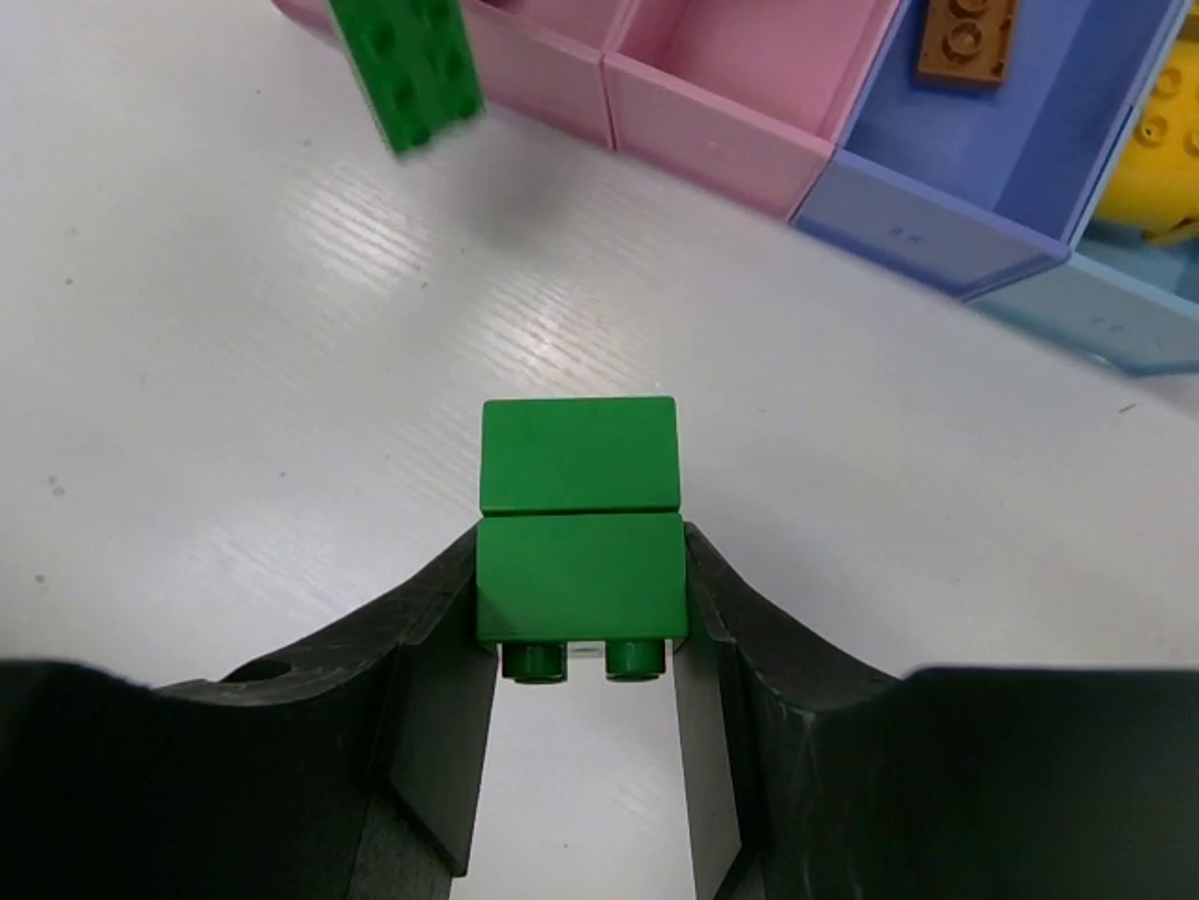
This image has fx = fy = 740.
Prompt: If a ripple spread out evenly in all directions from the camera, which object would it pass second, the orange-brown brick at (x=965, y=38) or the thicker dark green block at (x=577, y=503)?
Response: the orange-brown brick

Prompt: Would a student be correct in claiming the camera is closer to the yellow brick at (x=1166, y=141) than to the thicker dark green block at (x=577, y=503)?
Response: no

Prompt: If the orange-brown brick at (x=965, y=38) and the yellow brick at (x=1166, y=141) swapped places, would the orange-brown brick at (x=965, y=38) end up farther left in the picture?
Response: no

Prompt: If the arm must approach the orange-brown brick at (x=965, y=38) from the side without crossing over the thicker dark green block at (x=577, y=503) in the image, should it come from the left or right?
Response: right

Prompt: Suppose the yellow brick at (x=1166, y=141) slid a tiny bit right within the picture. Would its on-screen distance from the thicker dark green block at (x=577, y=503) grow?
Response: yes

